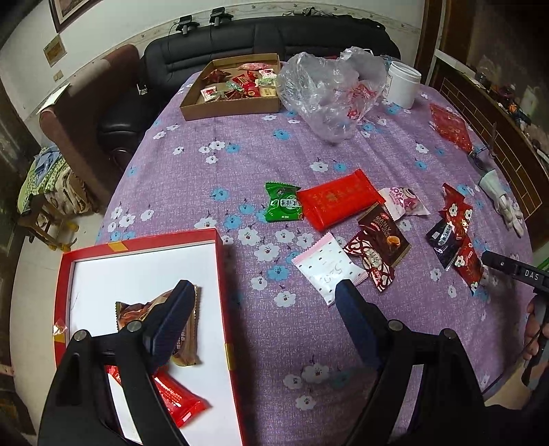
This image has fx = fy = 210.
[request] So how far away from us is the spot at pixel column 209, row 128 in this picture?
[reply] Close to 0.355 meters.
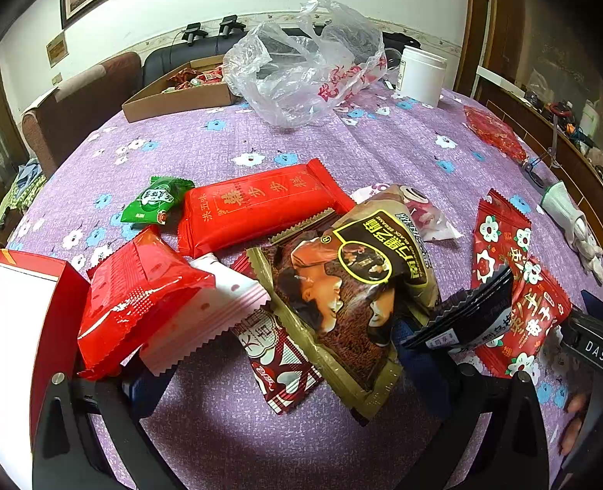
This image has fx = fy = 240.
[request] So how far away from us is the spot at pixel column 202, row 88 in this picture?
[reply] Close to 0.260 meters.
